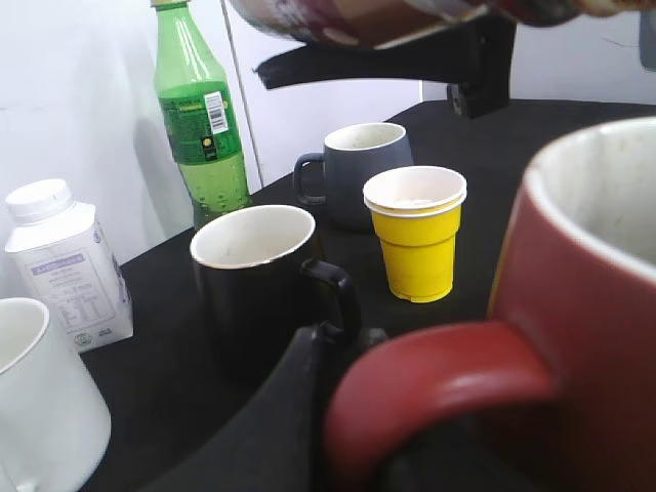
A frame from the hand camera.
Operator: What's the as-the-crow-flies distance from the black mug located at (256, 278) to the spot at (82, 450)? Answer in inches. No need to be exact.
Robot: Roughly 5 in.
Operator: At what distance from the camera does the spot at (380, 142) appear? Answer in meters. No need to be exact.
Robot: Approximately 0.50 m.
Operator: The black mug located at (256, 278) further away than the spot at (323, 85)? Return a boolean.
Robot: false
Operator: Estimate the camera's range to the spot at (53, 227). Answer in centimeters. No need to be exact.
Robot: The camera is 34 cm from the spot at (53, 227).
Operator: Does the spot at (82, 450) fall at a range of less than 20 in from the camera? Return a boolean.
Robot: true
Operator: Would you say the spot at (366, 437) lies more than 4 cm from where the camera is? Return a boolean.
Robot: true
